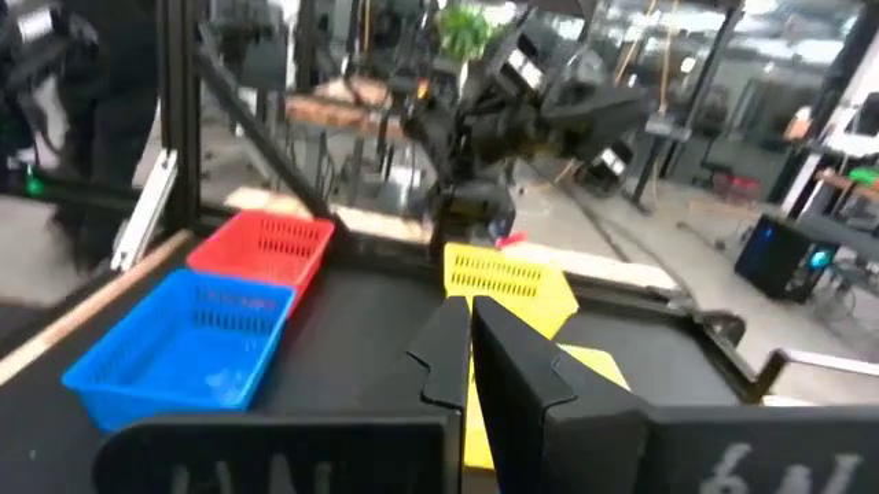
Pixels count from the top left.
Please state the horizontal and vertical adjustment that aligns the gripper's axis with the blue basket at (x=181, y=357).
23.4 centimetres left, then 17.1 centimetres down.

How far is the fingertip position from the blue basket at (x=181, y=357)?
37.3 centimetres.

